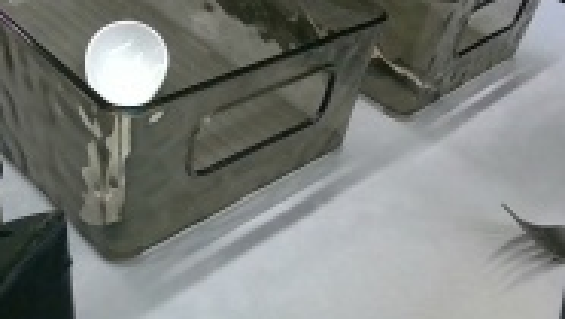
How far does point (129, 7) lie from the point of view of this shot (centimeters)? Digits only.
42.9
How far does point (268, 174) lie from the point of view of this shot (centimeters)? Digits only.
30.9
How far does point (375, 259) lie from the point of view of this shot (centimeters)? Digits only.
29.3
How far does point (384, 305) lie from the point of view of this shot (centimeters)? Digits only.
27.2
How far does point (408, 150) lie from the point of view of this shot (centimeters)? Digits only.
36.4
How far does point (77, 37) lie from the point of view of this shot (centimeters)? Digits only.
38.9
